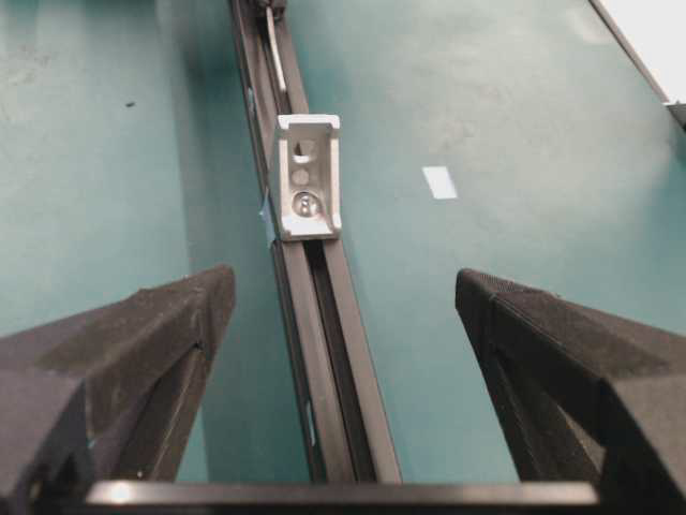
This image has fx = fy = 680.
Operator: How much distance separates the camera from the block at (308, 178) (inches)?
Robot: 8.5 in.
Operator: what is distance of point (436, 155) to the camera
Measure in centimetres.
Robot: 29.3 cm.
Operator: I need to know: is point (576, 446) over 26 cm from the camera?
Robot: No.
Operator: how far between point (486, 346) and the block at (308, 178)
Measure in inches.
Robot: 3.5 in.
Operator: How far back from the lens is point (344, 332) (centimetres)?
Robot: 19.2 cm.
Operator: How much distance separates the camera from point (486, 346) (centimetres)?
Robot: 15.1 cm.
